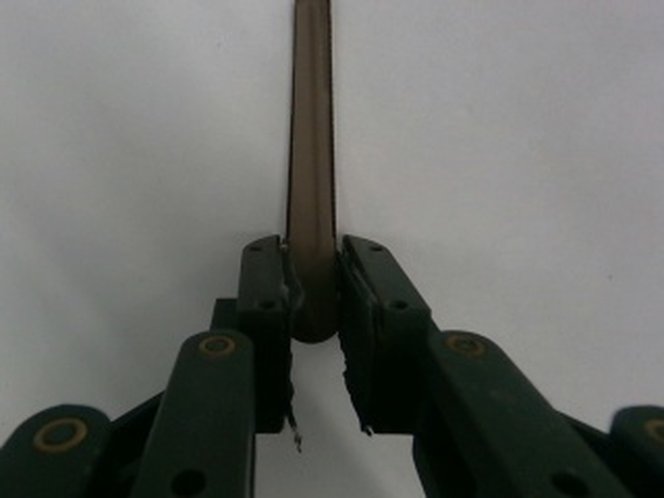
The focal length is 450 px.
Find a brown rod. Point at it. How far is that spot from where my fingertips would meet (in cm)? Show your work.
Where the fingertips would meet: pixel (308, 275), depth ≈ 11.2 cm
Brown rod: pixel (312, 162), depth ≈ 10.8 cm
Ahead = object depth - fingertip depth = 10.8 - 11.2 = -0.4 cm
Right of the fingertips ≈ 0.1 cm
Down from the fingertips ≈ -2.7 cm
Distance = √(ahead² + right² + down²) = √((-0.4)² + 0.1² + (-2.7)²) = 2.7 cm
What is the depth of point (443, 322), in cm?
11.3
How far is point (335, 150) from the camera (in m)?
0.109
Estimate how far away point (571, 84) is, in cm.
10.5
